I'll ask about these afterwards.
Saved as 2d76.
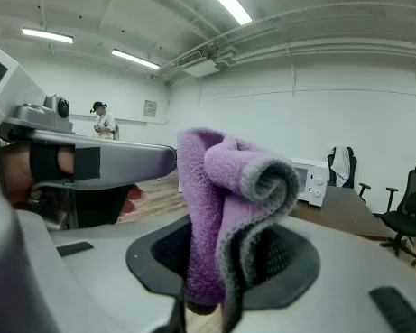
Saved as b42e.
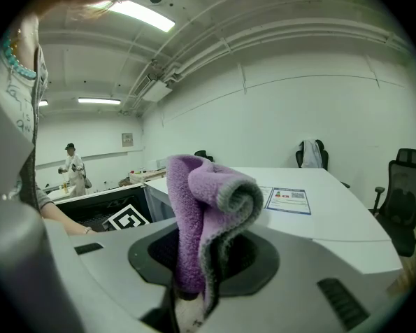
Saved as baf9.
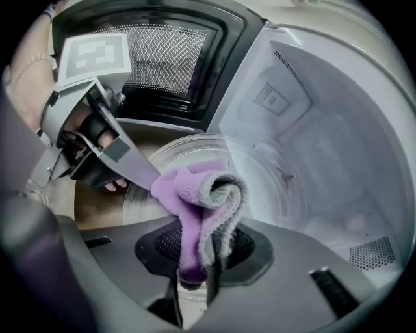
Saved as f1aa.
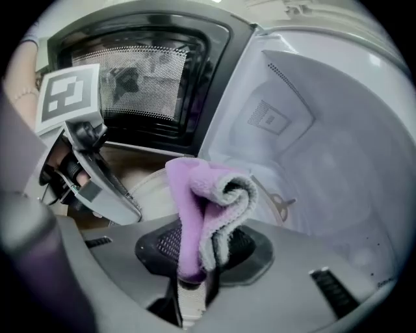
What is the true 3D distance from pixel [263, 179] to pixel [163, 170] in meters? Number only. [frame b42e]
2.5

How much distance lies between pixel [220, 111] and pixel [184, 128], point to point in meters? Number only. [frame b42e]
1.1

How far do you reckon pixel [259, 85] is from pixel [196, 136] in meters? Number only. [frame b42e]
1.6

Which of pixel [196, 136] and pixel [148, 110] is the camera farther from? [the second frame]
pixel [148, 110]

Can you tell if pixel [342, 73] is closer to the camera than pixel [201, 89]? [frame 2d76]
yep

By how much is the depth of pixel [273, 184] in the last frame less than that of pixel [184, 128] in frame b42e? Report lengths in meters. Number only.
2.4

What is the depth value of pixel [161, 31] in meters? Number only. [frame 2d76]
2.2

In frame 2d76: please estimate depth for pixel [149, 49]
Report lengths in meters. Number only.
2.8

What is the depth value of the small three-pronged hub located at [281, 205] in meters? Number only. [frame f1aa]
0.2

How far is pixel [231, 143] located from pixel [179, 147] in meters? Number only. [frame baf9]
0.1

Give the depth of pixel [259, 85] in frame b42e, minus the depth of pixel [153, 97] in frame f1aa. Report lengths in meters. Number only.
1.3

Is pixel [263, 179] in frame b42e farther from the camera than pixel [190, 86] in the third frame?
yep

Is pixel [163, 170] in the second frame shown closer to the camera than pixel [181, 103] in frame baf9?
nope

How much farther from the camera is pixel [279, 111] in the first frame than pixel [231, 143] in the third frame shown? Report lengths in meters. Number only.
2.1

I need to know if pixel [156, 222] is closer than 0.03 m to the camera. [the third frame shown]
nope

